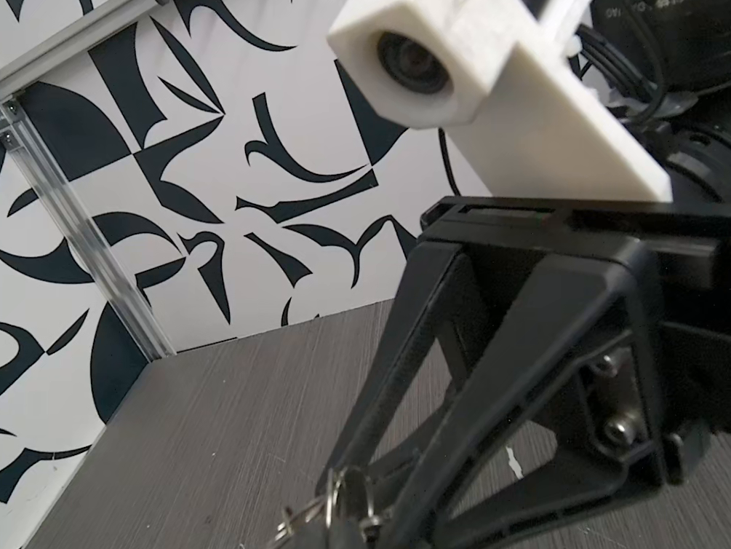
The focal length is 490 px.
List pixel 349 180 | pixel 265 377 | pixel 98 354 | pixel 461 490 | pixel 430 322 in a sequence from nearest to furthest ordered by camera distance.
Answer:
pixel 461 490
pixel 430 322
pixel 265 377
pixel 349 180
pixel 98 354

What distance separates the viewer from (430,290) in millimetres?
145

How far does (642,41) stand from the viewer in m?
0.159

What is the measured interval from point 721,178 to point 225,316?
769mm

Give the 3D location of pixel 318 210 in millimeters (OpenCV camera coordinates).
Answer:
(-73, -89, 727)

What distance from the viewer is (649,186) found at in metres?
0.124

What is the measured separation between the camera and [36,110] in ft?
2.239

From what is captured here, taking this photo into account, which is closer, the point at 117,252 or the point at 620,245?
the point at 620,245

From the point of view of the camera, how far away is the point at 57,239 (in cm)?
73.0

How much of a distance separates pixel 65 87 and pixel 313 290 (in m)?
0.464

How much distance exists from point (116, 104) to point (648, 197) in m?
0.725

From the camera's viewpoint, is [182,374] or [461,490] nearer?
[461,490]

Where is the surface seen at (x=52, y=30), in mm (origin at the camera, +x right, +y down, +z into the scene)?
(-429, -312, 627)

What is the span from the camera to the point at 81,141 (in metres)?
0.701

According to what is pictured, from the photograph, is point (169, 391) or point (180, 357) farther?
point (180, 357)

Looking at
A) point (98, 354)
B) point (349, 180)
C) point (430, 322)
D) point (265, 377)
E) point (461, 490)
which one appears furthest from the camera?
point (98, 354)

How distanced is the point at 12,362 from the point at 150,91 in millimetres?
396

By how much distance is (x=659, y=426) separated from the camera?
0.130m

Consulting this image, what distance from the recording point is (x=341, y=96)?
0.645 metres

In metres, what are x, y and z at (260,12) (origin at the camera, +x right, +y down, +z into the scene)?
(-0.135, -0.309, 0.603)

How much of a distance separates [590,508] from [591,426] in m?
0.020

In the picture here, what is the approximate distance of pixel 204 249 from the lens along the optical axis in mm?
773

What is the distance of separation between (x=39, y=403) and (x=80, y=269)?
8.61 inches
